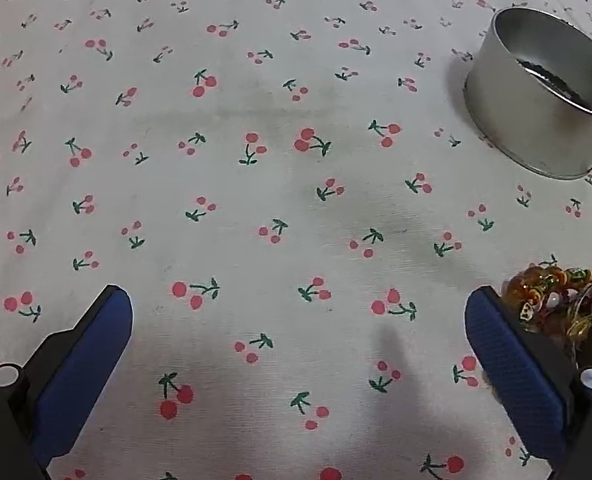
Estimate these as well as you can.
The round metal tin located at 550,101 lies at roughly 16.0 cm from the camera.
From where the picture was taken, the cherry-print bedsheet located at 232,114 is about 19.5 cm away.
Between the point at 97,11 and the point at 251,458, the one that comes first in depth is the point at 251,458.
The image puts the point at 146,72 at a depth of 20.2 cm.
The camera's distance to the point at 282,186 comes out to 18.1 cm.
